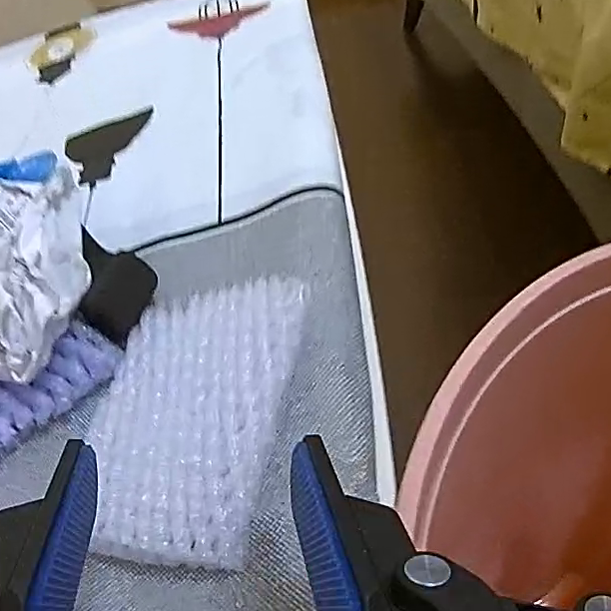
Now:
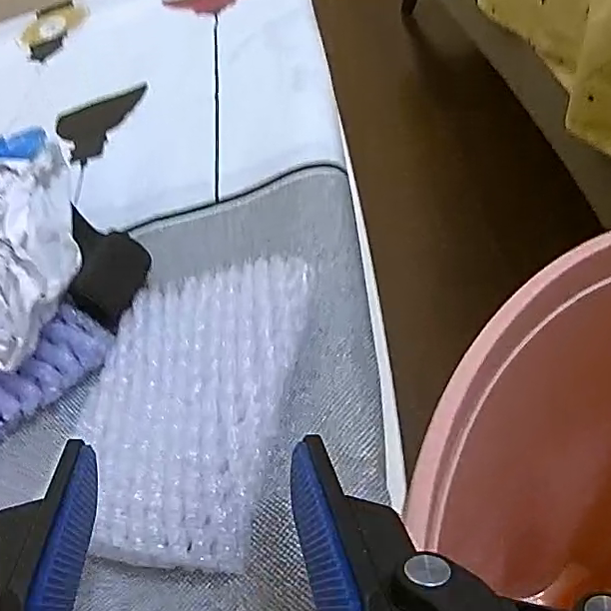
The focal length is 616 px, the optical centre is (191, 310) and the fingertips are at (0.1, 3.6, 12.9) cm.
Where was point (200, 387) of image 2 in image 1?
[203, 398]
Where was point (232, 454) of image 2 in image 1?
[232, 460]
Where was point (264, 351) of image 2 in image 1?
[262, 364]
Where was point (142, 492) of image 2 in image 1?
[149, 494]
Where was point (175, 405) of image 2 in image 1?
[180, 415]
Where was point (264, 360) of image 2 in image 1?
[262, 373]
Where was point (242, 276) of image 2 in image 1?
[243, 294]
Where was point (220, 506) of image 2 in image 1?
[221, 507]
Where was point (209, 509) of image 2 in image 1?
[211, 510]
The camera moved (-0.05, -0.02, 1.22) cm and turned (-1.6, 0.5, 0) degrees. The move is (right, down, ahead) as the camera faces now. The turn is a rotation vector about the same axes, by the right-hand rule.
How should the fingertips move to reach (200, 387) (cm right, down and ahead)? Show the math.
Match in image 1: (203, 398)
Lens distortion: small
Corrected for the turn = (203, 398) rotated by (1.6, -0.5, 0) degrees = (198, 381)
Disparity in y = 381 - 387 = -6 px, too small to triangulate
Depth: about 16.9 cm
Right of the camera = (x - centre x) * depth / focal length = (200 - 191) * 16.9 / 616 = 0.2 cm
Down from the camera = (y - centre y) * depth / focal length = (387 - 310) * 16.9 / 616 = 2.1 cm
Offset = (right, down, depth) - fingertips = (0.2, 2.1, 16.9) - (0.1, 3.6, 12.9) = (0.1, -1.5, 4.0) cm
If I closed now, would that point be between the fingertips? no
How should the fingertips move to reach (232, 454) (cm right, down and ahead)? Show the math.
Match in image 1: (232, 460)
Lens distortion: small
Corrected for the turn = (232, 460) rotated by (1.6, -0.5, 0) degrees = (226, 442)
Disparity in y = 442 - 454 = -12 px
Pixels from centre = 442 - 310 = 132 px
Depth = (focal length * move down - pixels from centre * move ahead) / disparity = (616 * (-0.02) - 132 * 1.22) / (-12) = (-12.32 - 161.04) / (-12) = -173.36 / (-12) = 14.4 cm
Right of the camera = (x - centre x) * depth / focal length = (232 - 191) * 14.4 / 616 = 1.0 cm
Down from the camera = (y - centre y) * depth / focal length = (454 - 310) * 14.4 / 616 = 3.4 cm
Offset = (right, down, depth) - fingertips = (1.0, 3.4, 14.4) - (0.1, 3.6, 12.9) = (0.9, -0.2, 1.5) cm
If I closed now, would that point be between the fingertips? maybe
